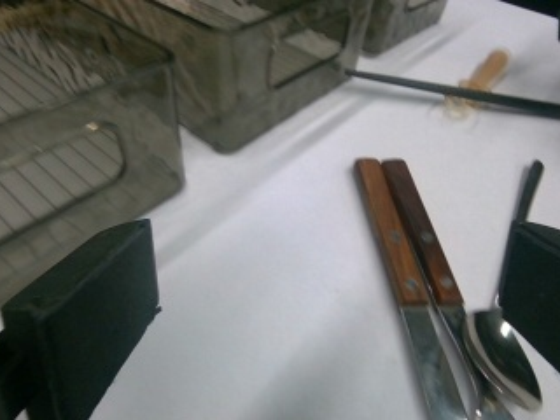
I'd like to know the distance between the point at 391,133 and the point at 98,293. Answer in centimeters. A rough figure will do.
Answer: About 24 cm
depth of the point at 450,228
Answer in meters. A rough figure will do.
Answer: About 0.21 m
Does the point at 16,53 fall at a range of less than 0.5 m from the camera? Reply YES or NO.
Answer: YES
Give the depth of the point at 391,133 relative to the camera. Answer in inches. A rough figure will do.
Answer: About 10 in
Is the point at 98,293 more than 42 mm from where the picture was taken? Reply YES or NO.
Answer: YES
